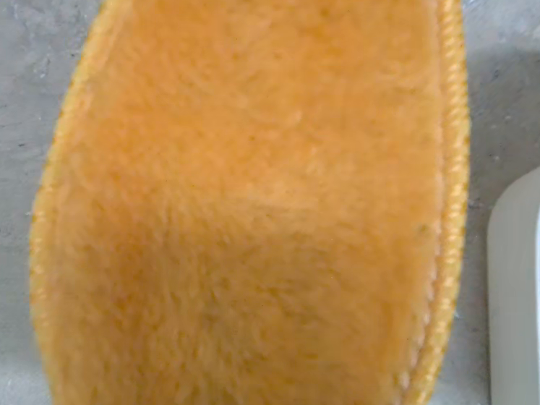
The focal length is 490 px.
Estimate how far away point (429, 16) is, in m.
0.084
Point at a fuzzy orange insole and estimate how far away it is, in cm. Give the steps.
Position in the image: (251, 207)
Edge pixels: (31, 238), (461, 238)
Size in the image = 461 - 31 = 430 px
True size ≈ 7.7 cm
Depth = focal length × true size / size in the image = 490 × 7.7 / 430 = 8.8 cm
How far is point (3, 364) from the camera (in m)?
0.160
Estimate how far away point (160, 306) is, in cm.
8.8
